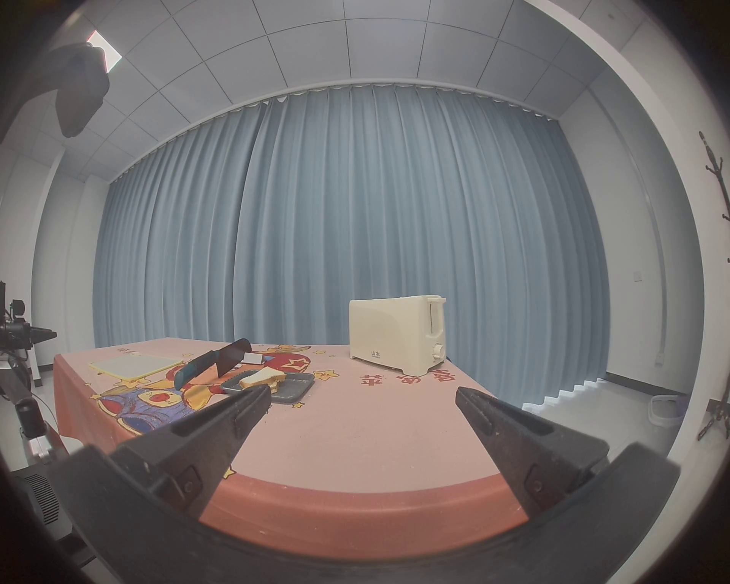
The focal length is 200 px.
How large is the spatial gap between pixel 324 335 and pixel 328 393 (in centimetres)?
90.1

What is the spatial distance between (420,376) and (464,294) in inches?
38.44

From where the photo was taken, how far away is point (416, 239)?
1196 mm

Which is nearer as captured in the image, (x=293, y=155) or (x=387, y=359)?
(x=387, y=359)

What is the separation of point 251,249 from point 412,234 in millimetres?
1092

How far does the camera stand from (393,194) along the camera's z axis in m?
1.226

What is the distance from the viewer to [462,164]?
1.204 meters

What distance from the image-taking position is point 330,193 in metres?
1.237

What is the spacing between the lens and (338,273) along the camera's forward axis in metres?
1.203

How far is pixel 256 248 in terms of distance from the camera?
1270 mm

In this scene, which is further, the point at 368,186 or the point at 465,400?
the point at 368,186

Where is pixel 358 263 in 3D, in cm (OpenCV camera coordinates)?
(-4.4, -17.5, 119.7)

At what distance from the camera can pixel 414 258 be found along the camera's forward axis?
119.9cm

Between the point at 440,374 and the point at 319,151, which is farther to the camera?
the point at 319,151

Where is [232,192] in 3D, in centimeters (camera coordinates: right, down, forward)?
(-102.6, -77.0, 125.1)

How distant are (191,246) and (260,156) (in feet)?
2.972

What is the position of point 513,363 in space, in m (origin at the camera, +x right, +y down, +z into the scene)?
(0.993, 0.480, 1.122)

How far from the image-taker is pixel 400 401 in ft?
0.906

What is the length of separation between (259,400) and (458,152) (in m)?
1.725

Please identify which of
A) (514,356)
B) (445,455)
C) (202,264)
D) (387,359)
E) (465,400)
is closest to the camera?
(465,400)

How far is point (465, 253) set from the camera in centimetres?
119.4

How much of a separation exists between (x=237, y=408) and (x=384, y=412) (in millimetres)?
226

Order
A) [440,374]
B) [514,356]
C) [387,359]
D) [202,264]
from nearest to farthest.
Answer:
1. [440,374]
2. [387,359]
3. [514,356]
4. [202,264]
